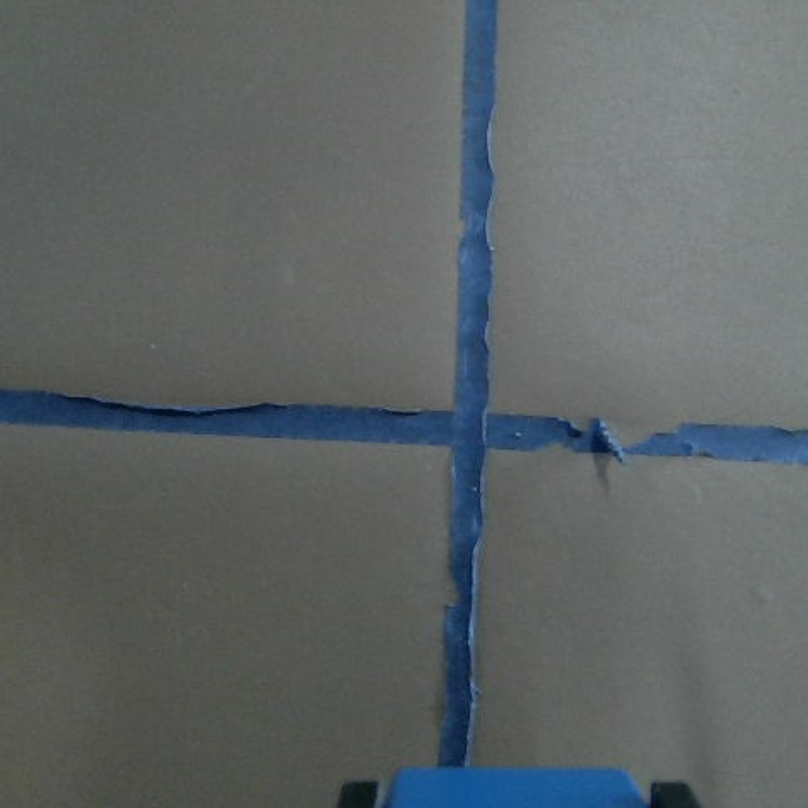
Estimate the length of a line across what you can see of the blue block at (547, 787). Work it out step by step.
Physical size ≈ 4.5 cm
Opposite edges: (393, 787), (636, 787)
Size in the image = 636 - 393 = 243 px
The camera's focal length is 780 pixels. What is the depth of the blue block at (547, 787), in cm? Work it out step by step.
Depth = focal length × physical size / size in the image = 780 × 4.5 / 243 = 14.4 cm
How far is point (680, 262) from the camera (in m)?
0.226
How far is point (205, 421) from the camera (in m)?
0.217
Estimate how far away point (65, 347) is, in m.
0.221
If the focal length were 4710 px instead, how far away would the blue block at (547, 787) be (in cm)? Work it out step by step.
Depth = focal length × physical size / size in the image = 4710 × 4.5 / 243 = 87.2 cm
